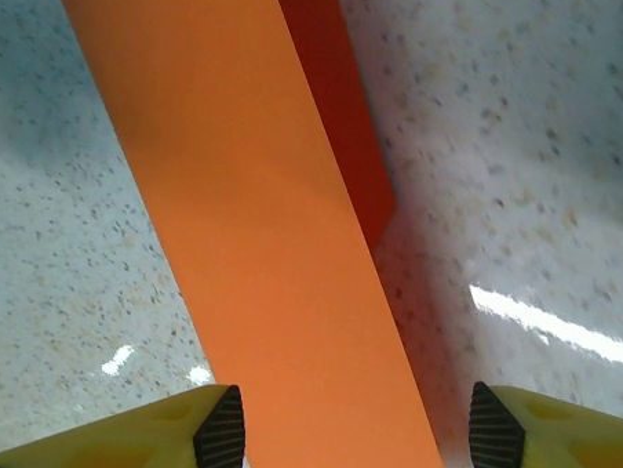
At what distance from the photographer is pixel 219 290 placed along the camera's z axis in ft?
0.588

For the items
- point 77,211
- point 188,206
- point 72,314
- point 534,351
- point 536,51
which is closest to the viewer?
point 536,51

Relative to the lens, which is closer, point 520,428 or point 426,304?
point 520,428

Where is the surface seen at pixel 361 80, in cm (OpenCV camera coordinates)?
(1.3, -4.0, 13.8)

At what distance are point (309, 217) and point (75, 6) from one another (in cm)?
10.3

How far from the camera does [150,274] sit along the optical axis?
0.215m

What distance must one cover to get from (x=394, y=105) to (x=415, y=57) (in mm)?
13

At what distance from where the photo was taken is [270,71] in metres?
0.125

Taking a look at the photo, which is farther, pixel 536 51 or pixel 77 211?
pixel 77 211

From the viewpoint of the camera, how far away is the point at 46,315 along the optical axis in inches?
10.69

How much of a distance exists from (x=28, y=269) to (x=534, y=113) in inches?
9.52

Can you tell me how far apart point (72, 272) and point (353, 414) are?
5.97 inches

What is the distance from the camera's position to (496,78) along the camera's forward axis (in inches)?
4.70

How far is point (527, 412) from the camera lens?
7.6cm

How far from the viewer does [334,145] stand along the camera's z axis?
12.4 centimetres

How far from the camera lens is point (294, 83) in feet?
0.401

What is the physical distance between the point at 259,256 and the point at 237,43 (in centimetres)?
5.9

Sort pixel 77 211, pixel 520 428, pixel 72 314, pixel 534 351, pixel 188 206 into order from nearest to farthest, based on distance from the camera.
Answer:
pixel 520 428 < pixel 534 351 < pixel 188 206 < pixel 77 211 < pixel 72 314

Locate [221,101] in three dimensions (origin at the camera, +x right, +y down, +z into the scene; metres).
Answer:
(-0.023, -0.035, 0.141)

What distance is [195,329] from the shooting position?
0.200 m

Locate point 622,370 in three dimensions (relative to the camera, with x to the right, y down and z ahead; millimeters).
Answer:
(74, 33, 125)

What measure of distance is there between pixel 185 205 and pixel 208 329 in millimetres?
48

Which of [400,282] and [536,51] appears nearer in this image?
[536,51]
